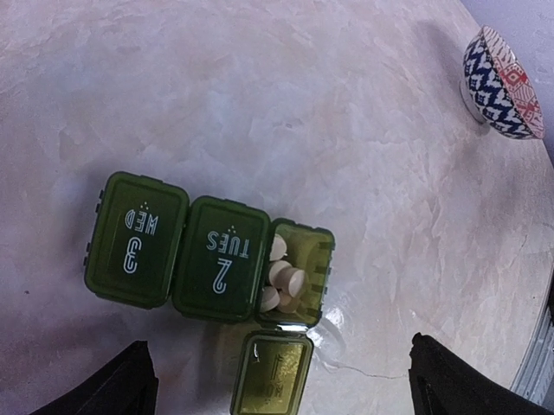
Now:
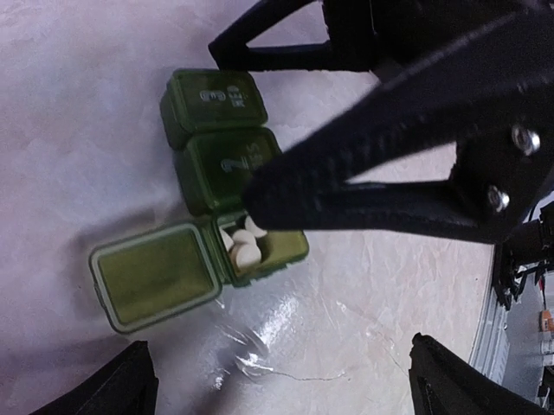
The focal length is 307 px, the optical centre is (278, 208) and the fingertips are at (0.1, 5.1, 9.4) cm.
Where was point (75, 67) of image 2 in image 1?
[185, 78]
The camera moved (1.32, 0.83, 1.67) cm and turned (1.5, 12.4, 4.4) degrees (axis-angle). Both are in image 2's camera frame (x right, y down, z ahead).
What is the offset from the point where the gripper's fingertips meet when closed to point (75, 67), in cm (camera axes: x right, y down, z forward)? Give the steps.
Same point in image 1: (185, 78)
Lens distortion: too large to triangulate
Depth ≈ 10.6 cm
Right of the camera ≈ -9.0 cm
Down from the camera ≈ -6.3 cm
Offset = (right, down, depth) − fingertips = (-9.0, -6.3, 10.6) − (0.1, 5.1, 9.4) = (-9.1, -11.4, 1.2) cm
Between the fingers? no
